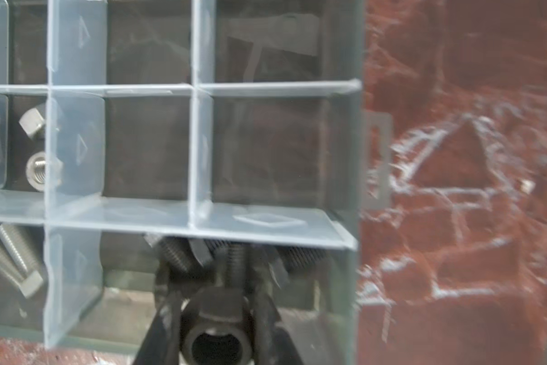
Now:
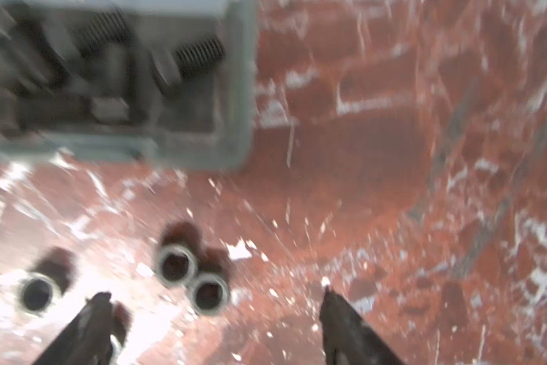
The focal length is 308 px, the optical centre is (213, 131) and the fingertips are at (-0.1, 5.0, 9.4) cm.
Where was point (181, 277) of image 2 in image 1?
out of view
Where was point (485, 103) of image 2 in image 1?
out of view
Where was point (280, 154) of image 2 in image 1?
[375, 329]
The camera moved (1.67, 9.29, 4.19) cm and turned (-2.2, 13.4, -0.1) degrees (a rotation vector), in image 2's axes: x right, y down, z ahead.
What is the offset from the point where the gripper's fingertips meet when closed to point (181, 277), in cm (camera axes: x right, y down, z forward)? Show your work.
Match in image 1: out of view, so can't triangulate
Depth by eye ≈ 15.3 cm
Right of the camera ≈ -1.6 cm
Down from the camera ≈ 6.7 cm
From the fingertips = (right, down, depth) - fingertips = (-1.6, 6.7, 15.3) - (-0.1, 5.0, 9.4) = (-1.5, 1.7, 5.9) cm
Would closing now pinch that exact spot? no
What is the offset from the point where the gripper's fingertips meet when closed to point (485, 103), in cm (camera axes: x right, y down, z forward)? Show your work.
Match in image 1: out of view, so can't triangulate
Depth by eye ≈ 17.4 cm
Right of the camera ≈ 15.5 cm
Down from the camera ≈ -1.5 cm
From the fingertips = (right, down, depth) - fingertips = (15.5, -1.5, 17.4) - (-0.1, 5.0, 9.4) = (15.6, -6.5, 8.0) cm
Would closing now pinch that exact spot? no
